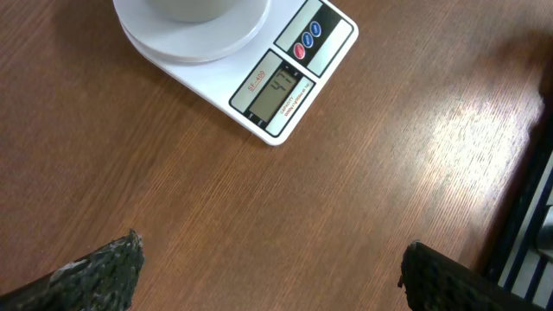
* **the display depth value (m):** 0.264
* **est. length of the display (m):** 0.051
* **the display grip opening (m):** 0.021
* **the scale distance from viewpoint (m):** 0.263
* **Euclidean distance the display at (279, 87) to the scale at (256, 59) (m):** 0.035
